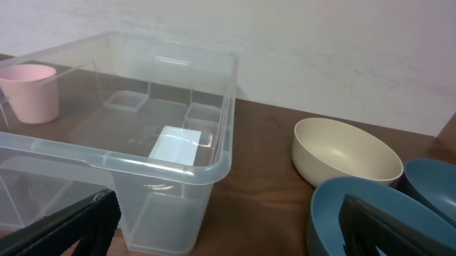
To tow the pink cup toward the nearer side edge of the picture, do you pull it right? no
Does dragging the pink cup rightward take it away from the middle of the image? no
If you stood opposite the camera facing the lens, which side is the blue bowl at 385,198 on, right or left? left
